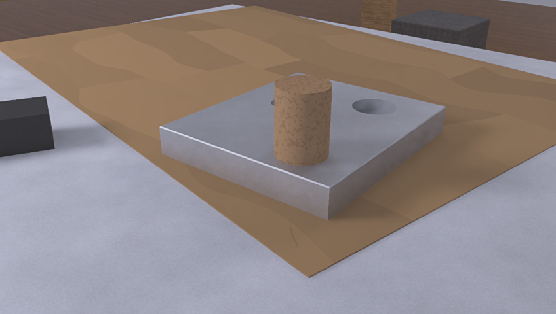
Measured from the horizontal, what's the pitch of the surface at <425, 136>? Approximately 90°.
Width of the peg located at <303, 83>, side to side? Approximately 24 mm.
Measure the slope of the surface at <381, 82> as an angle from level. Approximately 0°.
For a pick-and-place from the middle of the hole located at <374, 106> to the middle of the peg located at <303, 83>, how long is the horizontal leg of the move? Approximately 71 mm.
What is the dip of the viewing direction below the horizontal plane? Approximately 26°.
